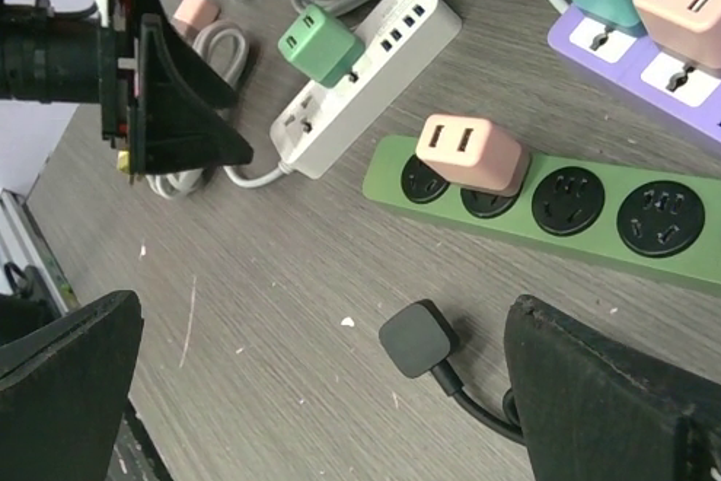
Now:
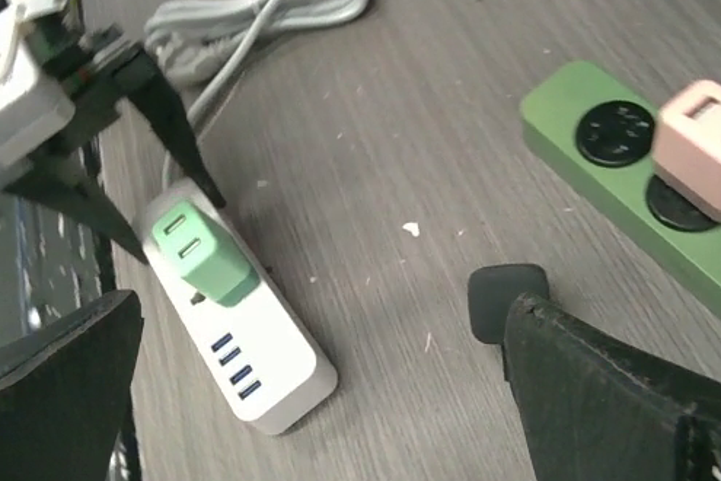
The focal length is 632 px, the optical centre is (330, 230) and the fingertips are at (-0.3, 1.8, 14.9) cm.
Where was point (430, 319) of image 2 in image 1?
[388, 381]
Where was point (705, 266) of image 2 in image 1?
[524, 231]
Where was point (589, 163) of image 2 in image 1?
[422, 205]
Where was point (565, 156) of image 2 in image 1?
[408, 209]
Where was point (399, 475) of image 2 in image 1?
out of view
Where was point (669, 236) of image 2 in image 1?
[494, 224]
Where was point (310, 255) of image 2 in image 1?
[293, 384]
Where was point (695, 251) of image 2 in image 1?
[514, 224]
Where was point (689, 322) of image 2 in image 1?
[554, 276]
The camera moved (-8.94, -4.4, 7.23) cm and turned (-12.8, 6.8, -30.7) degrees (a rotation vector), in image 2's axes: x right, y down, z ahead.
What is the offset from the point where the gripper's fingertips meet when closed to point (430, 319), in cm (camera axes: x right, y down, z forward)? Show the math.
In image 1: (388, 381)
Lens distortion: small
Corrected for the turn = (388, 381) rotated by (12.8, -6.8, 30.7) degrees = (269, 232)
Disparity in x = 269 − 430 = -161 px
Pixels from centre = 269 − 330 = -61 px
Depth = (focal length × move right − pixels from centre × move ahead) ÷ disparity = (632 × (-8.94) − (-61) × 7.23) ÷ (-161) = (-5650.08 − (-441.03)) ÷ (-161) = -5209.05 ÷ (-161) = 32.4 cm
Right of the camera = (x − centre x) × depth ÷ focal length = (430 − 330) × 32.4 ÷ 632 = 5.1 cm
Down from the camera = (y − centre y) × depth ÷ focal length = (319 − 230) × 32.4 ÷ 632 = 4.6 cm
Offset = (right, down, depth) − fingertips = (5.1, 4.6, 32.4) − (-0.3, 1.8, 14.9) = (5.4, 2.8, 17.5) cm
Between the fingers? no
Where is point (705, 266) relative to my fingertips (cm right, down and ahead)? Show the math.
In image 1: (524, 231)
Lens distortion: small
Corrected for the turn = (524, 231) rotated by (12.8, -6.8, 30.7) degrees = (458, 175)
Disparity in x = 458 − 705 = -247 px
Pixels from centre = 458 − 330 = 128 px
Depth = (focal length × move right − pixels from centre × move ahead) ÷ disparity = (632 × (-8.94) − 128 × 7.23) ÷ (-247) = (-5650.08 − 925.44) ÷ (-247) = -6575.52 ÷ (-247) = 26.6 cm
Right of the camera ≈ 16.0 cm
Down from the camera ≈ 1.5 cm
Offset = (right, down, depth) − fingertips = (16.0, 1.5, 26.6) − (-0.3, 1.8, 14.9) = (16.3, -0.3, 11.7) cm
Between the fingers? no
